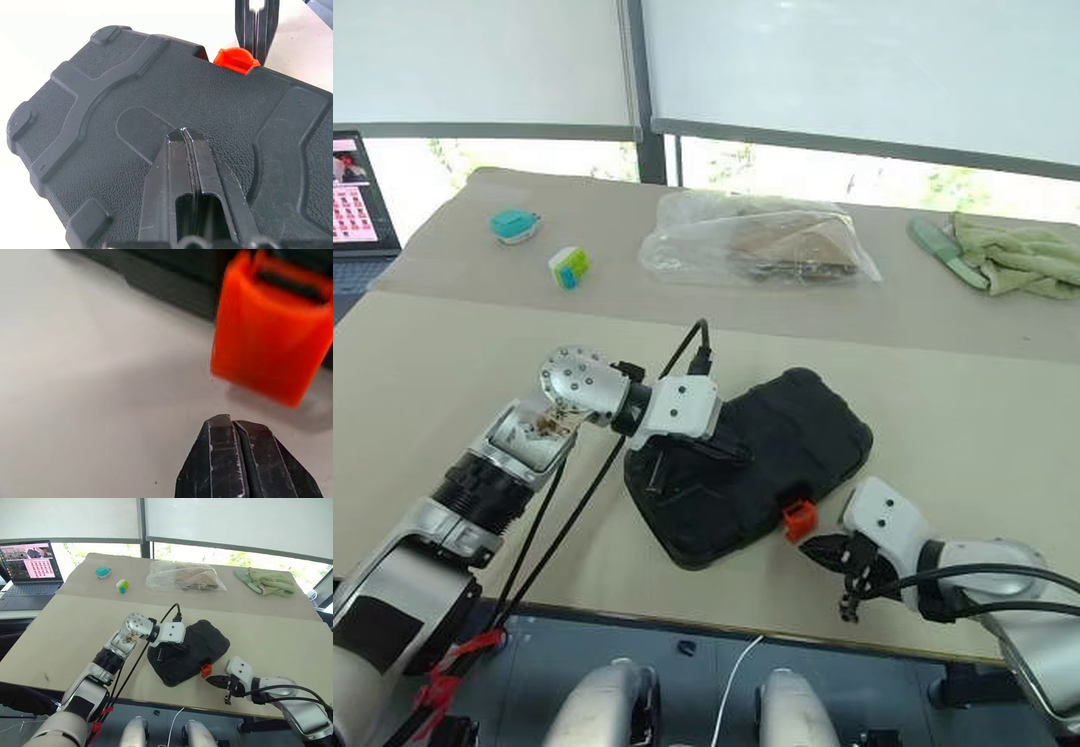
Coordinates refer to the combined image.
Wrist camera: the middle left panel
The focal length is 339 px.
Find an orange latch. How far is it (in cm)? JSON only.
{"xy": [278, 327], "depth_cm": 7.3}
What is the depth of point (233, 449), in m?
0.07
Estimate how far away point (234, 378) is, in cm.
8.7
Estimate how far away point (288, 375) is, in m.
0.08
